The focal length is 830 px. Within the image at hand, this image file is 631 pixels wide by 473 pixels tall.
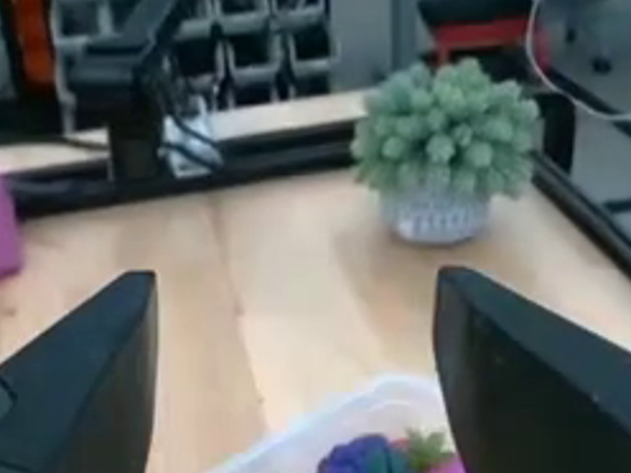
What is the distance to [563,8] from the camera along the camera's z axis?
3143mm

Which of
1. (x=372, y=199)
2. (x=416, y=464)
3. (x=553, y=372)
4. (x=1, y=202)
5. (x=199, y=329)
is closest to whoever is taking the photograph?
(x=553, y=372)

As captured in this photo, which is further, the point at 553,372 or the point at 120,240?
the point at 120,240

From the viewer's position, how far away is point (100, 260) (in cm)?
72.5

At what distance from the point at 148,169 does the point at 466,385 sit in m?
0.74

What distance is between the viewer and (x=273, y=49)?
8.147 ft

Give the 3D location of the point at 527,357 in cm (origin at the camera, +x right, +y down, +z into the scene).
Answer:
(2.0, 1.1, 8.3)

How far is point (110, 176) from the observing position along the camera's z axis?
0.82 m

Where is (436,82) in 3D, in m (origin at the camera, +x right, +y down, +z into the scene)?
(0.097, -0.127, 0.681)

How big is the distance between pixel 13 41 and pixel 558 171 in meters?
2.37

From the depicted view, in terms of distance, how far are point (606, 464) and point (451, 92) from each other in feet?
2.02

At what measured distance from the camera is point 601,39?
3.40 meters

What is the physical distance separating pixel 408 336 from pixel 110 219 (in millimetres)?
321

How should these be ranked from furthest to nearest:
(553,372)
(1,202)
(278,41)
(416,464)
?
(278,41) → (1,202) → (416,464) → (553,372)

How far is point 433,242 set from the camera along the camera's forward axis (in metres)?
0.71

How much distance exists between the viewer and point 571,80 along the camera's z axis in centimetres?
316.2

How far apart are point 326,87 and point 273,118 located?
5.652 feet

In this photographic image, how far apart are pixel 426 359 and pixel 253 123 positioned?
0.41 meters

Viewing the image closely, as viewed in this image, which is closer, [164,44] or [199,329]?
[199,329]

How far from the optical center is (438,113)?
2.155 feet

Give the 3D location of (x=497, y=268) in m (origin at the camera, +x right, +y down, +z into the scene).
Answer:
(0.144, 0.024, 0.693)

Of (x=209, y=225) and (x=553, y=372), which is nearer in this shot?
(x=553, y=372)

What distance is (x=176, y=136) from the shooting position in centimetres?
86.1
